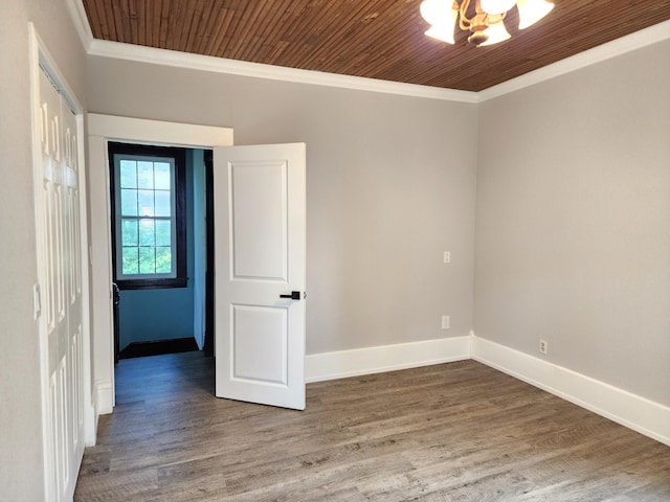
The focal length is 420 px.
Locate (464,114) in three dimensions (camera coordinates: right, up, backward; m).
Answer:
(1.31, 1.38, -4.25)

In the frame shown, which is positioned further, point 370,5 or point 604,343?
point 604,343

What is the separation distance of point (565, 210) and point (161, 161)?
486 centimetres

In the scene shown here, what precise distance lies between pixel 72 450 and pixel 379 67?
336 cm

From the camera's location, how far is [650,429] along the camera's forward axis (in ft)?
9.38

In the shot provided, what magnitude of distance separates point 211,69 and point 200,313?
315cm

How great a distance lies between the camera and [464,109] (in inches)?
167

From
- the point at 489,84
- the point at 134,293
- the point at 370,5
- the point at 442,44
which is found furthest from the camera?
the point at 134,293

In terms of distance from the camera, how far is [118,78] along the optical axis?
3.11 m

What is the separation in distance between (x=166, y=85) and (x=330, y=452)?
291cm

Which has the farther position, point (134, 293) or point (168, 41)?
point (134, 293)

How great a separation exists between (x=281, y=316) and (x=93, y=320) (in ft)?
4.39

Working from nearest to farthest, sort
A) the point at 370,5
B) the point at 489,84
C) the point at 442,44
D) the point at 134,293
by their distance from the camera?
the point at 370,5 < the point at 442,44 < the point at 489,84 < the point at 134,293

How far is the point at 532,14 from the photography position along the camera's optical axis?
1.97 metres

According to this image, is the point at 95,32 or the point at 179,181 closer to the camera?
the point at 95,32

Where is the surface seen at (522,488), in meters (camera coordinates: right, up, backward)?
(1.03, -1.31, -2.31)

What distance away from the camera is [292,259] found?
3219 millimetres

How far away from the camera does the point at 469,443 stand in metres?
2.77

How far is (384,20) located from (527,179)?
1968 millimetres

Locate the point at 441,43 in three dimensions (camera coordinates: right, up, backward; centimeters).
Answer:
(75, 147, -297)

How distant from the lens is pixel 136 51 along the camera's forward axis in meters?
3.10

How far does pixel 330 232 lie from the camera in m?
3.80

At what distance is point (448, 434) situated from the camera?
289 cm
